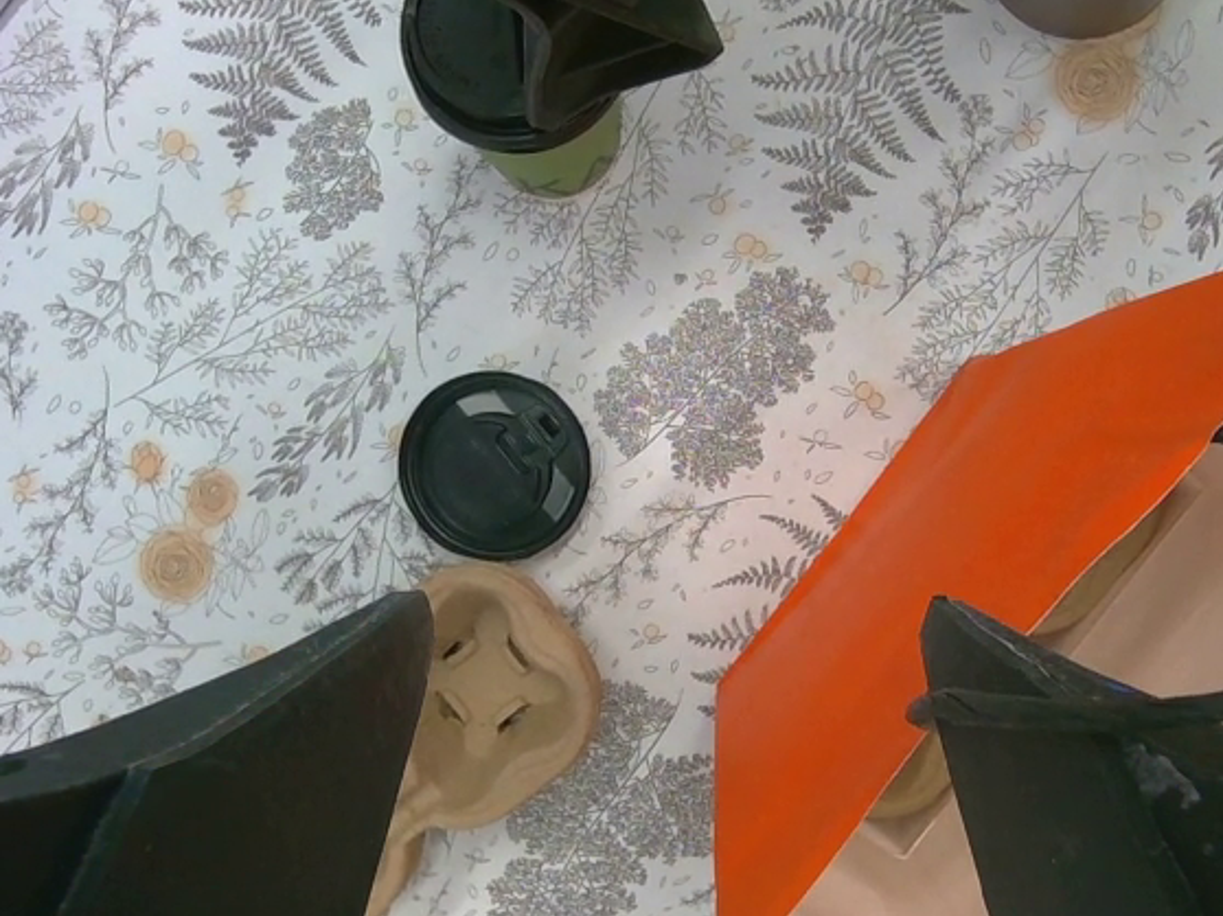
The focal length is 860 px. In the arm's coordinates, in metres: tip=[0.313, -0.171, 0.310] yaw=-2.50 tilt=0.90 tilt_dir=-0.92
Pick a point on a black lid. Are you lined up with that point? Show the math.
Black lid: pixel (513, 60)
Spot straight below the gripper: (688, 560)
Error right in the picture: about -0.065 m
Error up in the picture: about 0.189 m
Picture right, in the arm's axes = (cos(yaw), sin(yaw)) = (cos(-2.50), sin(-2.50)) = (-0.801, -0.598)
Picture up, in the arm's axes = (-sin(yaw), cos(yaw)) = (0.598, -0.801)
Move = error right * picture right + error up * picture up = -0.065 * (-0.801, -0.598) + 0.189 * (0.598, -0.801) = (0.165, -0.113) m
Goal = tip + move = (0.313, -0.171) + (0.165, -0.113) = (0.478, -0.284) m
Distance to move = sqrt(0.165^2 + (-0.113)^2) = 0.200 m
Lined up (within 0.02 m)? 0.200 >= 0.02, so no
